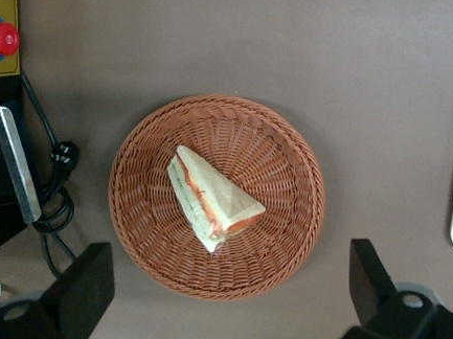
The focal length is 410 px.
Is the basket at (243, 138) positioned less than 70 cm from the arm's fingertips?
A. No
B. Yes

B

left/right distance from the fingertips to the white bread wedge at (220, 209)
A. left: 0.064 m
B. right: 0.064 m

A

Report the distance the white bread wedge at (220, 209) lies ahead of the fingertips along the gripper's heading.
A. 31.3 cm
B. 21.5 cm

A

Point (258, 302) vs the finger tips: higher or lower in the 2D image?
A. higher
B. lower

B

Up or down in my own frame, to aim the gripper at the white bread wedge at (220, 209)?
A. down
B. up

A

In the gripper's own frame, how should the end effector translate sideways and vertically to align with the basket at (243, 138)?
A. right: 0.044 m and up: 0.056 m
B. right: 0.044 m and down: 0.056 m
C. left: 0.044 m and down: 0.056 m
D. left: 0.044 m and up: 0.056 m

C

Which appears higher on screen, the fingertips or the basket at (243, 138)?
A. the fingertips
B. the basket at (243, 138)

B

